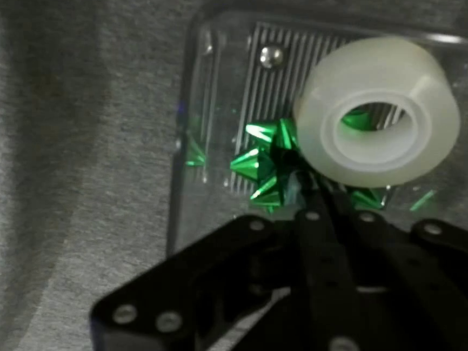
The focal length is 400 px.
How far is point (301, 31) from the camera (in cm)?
16.5
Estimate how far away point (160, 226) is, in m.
0.209
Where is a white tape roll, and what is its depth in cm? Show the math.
Position in the image: (381, 70)
Endpoints: (299, 144), (448, 84)
Size in pixels = sqrt((448 - 299)**2 + (144 - 84)**2) = 161 px
Actual size ~ 5.6 cm
Depth = focal length * actual size / size in pixels = 400 * 5.6 / 161 = 13.9 cm
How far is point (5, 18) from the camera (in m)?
0.146
